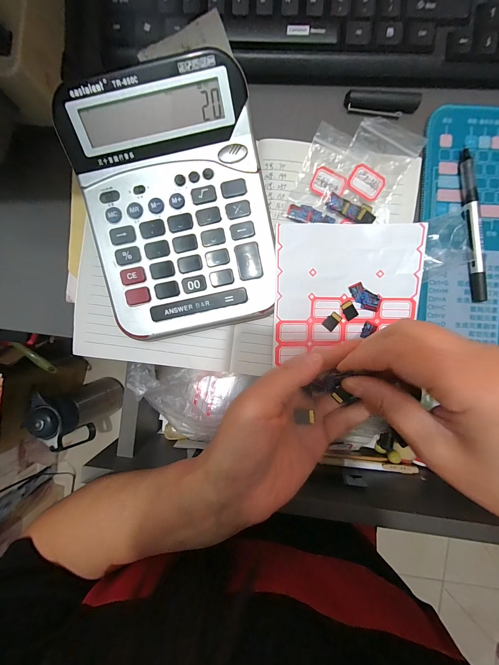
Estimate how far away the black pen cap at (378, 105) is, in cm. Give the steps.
Endpoints: (343, 102), (420, 105)
Actual size ≈ 6.3 cm
Size in pixels = √((420 - 343)² + (105 - 102)²) = 77 px
Focal length ≈ 270 px
Distance from the camera = focal length × actual size / size in pixels = 270 × 6.3 / 77 = 22.1 cm
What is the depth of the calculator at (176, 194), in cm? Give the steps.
Endpoints: (141, 63), (194, 331)
Actual size ≈ 20.5 cm
Size in pixels = √((194 - 141)² + (331 - 63)²) = 273 px
Distance from the camera = focal length × actual size / size in pixels = 270 × 20.5 / 273 = 20.3 cm
